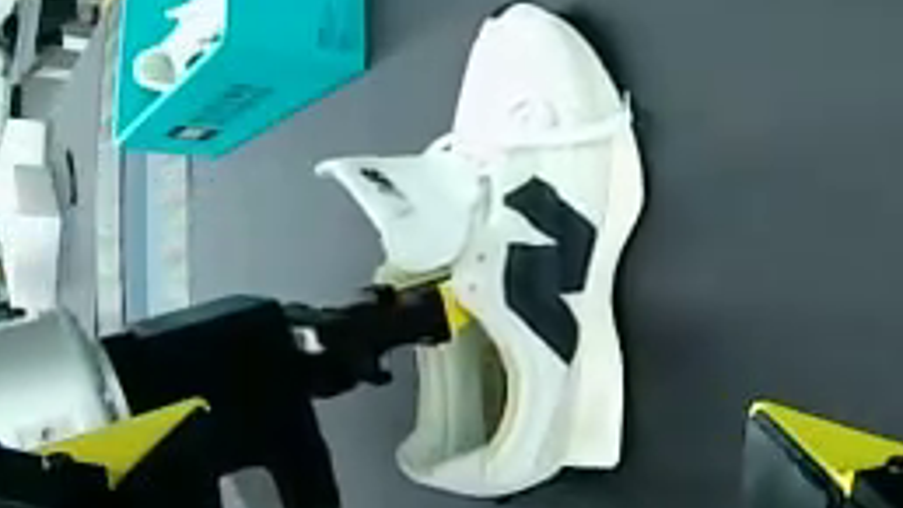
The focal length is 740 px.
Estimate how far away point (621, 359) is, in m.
0.411
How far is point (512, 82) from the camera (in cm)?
41.8
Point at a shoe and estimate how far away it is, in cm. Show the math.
Position in the image: (516, 211)
Endpoints: (462, 96), (563, 468)
Apparent size = √((563 − 462)² + (468 − 96)²) = 385 px
Real size ≈ 22.5 cm
Depth = focal length × real size / apparent size = 740 × 22.5 / 385 = 43.2 cm
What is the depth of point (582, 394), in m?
0.393
